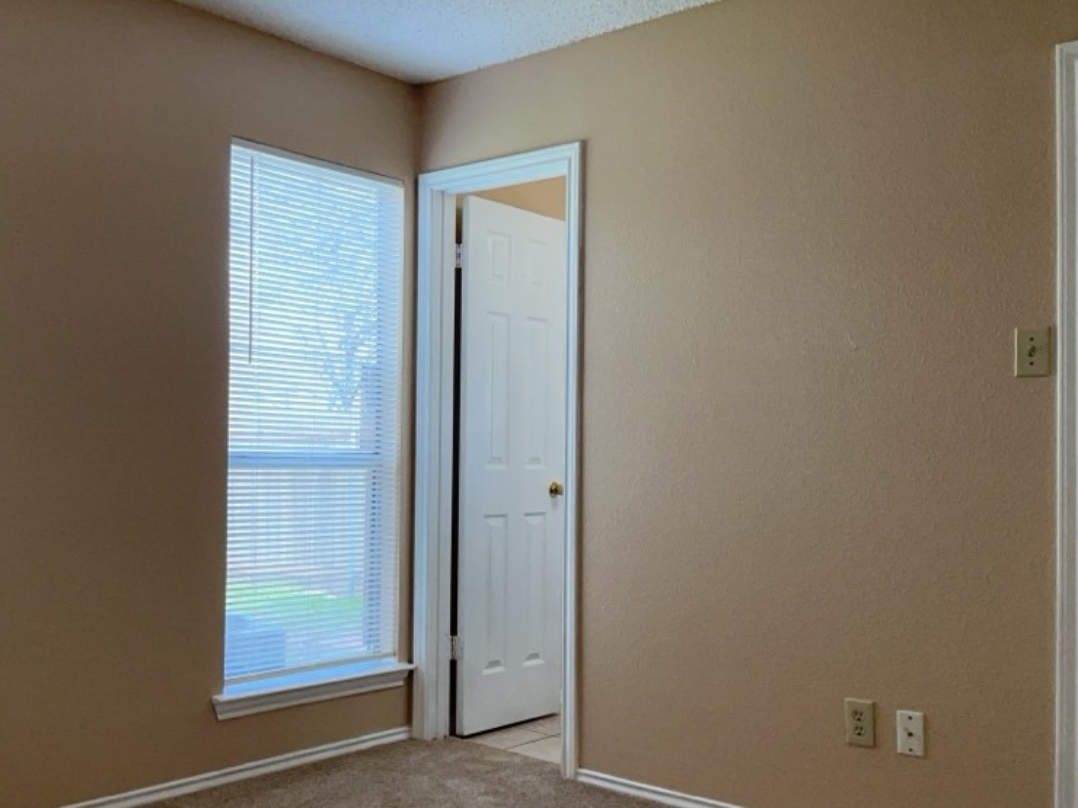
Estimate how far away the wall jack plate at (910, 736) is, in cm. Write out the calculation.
Endpoints: (910, 709), (910, 757)
Actual size: about 12.5 cm
Size in the image = 757 - 709 = 48 px
Focal length: about 1160 px
Distance from the camera = focal length * actual size / size in the image = 1160 * 12.5 / 48 = 302.1 cm
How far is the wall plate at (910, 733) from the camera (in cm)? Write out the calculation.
Endpoints: (910, 709), (910, 757)
Actual size: about 12.5 cm
Size in the image = 757 - 709 = 48 px
Distance from the camera = focal length * actual size / size in the image = 1160 * 12.5 / 48 = 302.1 cm
